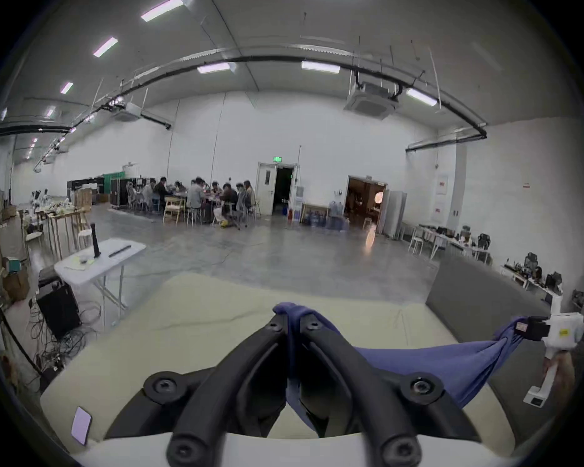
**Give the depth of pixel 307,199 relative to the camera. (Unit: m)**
The distance between the lens and pixel 307,199 is 6.67 m.

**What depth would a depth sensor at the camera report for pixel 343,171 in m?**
In camera coordinates, pixel 343,171 has a depth of 6.36 m.

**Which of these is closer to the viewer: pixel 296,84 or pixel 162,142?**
Of pixel 296,84 and pixel 162,142, the lower depth value goes to pixel 296,84.

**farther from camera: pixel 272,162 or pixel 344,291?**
Given pixel 272,162 and pixel 344,291, the farther one from the lens is pixel 272,162.

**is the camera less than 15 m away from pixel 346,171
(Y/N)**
Y

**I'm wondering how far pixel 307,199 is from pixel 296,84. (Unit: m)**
distance from pixel 296,84 to pixel 307,199 is roughly 4.51 m

